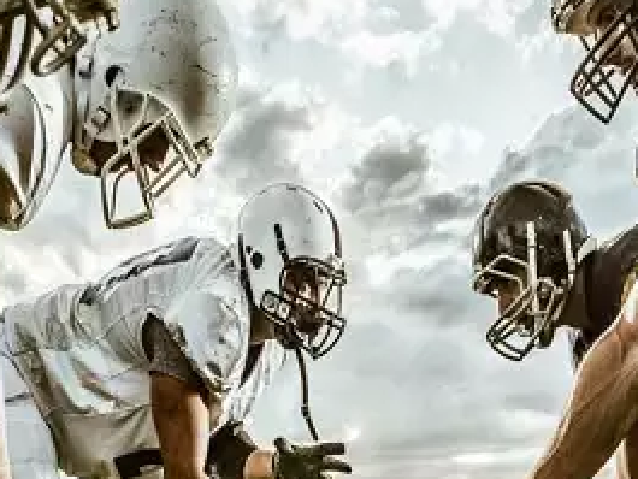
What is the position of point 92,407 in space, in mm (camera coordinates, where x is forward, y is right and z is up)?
(5636, -1070, -805)

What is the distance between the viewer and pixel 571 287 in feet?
19.2

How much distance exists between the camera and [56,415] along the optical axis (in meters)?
5.71

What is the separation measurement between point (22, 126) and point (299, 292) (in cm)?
330

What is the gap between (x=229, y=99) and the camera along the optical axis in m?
5.87

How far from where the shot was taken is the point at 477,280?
6335 mm

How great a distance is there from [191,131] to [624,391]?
9.51 ft

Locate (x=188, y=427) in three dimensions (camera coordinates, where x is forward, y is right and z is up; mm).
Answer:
(5073, -557, -814)

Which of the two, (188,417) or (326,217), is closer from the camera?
(188,417)

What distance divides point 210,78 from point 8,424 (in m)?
1.86

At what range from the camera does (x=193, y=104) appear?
5.58 metres

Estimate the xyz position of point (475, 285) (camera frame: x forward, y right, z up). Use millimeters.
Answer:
(6385, 869, -254)

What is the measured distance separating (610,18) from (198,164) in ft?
7.64

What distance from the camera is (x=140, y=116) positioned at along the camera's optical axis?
17.1 feet

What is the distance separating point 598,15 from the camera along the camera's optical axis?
3890mm

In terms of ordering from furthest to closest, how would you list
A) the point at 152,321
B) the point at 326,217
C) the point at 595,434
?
the point at 326,217, the point at 152,321, the point at 595,434

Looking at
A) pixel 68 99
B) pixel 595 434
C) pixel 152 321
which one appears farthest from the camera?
pixel 152 321

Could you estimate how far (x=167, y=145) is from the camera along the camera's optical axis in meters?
5.47

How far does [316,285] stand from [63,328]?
5.60 ft

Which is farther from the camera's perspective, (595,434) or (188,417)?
(188,417)

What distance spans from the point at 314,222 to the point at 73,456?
6.88 feet

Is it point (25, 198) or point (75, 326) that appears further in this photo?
point (75, 326)

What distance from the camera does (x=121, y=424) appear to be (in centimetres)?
563
